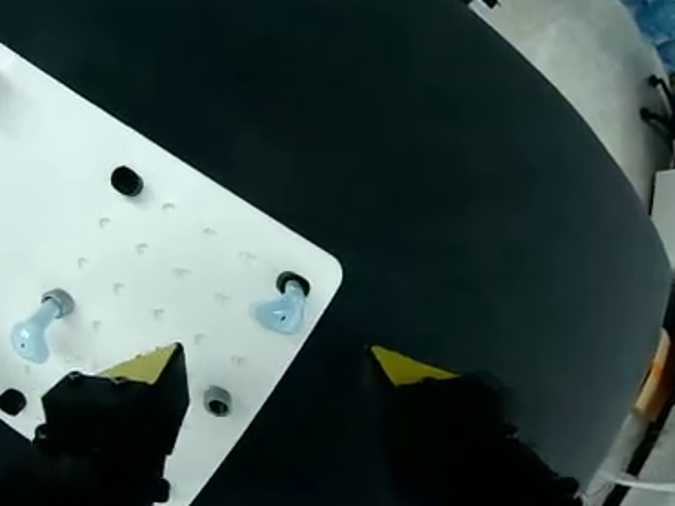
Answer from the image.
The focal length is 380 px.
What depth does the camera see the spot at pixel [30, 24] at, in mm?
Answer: 121 mm.
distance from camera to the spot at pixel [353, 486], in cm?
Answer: 18.8 cm.
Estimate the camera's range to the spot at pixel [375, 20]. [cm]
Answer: 18.0 cm.
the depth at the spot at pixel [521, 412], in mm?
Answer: 227 mm.
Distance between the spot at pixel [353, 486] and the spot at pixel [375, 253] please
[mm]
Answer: 132 mm.
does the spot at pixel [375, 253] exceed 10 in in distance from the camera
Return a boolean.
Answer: False
